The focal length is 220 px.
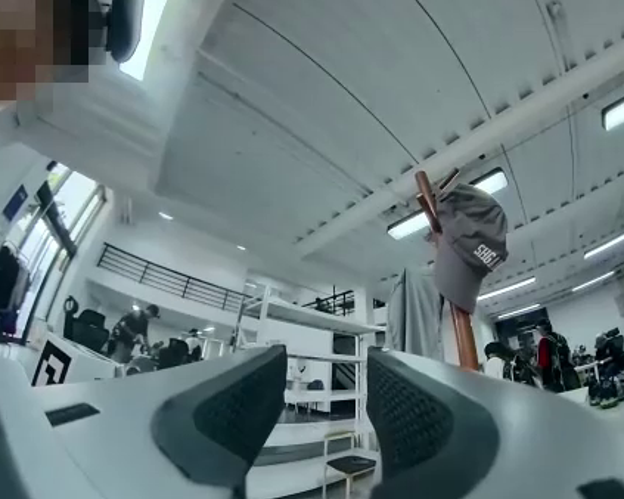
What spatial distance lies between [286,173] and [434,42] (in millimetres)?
1587

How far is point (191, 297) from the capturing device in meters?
5.125

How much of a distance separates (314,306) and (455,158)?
13.041 feet

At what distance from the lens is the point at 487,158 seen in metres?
1.596

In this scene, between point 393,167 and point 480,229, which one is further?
point 393,167

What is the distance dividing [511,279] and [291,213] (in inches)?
185.15

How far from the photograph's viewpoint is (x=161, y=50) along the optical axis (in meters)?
1.021

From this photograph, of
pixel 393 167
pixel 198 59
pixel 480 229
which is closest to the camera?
pixel 480 229

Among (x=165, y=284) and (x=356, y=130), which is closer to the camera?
(x=356, y=130)

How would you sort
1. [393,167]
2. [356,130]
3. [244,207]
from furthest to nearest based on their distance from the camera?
1. [244,207]
2. [393,167]
3. [356,130]

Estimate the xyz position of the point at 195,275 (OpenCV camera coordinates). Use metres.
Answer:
(-2.794, 0.649, 5.066)

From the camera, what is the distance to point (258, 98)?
1402mm

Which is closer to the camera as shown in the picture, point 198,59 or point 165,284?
point 198,59

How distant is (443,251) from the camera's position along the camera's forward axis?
379 mm

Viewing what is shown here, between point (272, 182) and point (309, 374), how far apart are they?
4590 mm

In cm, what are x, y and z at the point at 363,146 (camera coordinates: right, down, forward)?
(42.7, -85.4, 170.5)

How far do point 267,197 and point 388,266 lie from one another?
7.399 feet

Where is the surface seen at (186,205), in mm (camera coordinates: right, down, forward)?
(-1451, -480, 2367)

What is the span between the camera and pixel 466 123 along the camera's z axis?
1371mm

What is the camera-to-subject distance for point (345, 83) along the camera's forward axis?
4.149ft

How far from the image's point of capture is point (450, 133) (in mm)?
1482

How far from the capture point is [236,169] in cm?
200.9

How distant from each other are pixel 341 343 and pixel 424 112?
4.991m
